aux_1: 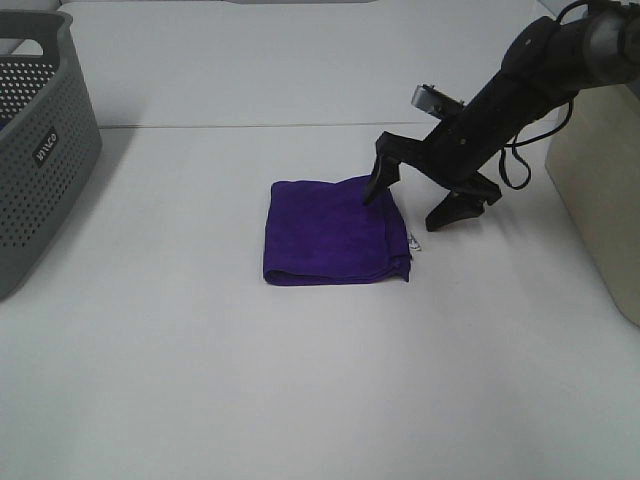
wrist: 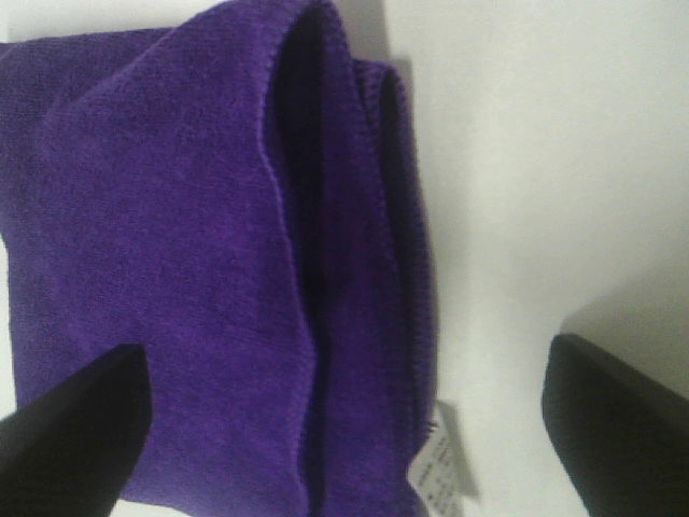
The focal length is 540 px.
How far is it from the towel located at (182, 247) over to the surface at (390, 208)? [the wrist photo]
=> Looks like 6.8 centimeters.
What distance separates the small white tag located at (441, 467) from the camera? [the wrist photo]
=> I'd estimate 14.2 centimeters.
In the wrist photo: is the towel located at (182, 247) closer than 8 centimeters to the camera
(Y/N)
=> N.
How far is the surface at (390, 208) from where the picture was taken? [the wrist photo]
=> About 13.2 centimeters from the camera.
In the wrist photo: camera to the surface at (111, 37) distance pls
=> 16.4 centimeters or so.
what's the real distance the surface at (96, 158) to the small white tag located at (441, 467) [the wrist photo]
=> Around 13.5 centimeters, point to point.
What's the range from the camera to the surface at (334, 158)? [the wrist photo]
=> 13.1 centimeters, roughly.
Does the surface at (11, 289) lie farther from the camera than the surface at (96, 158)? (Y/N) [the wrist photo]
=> Y.
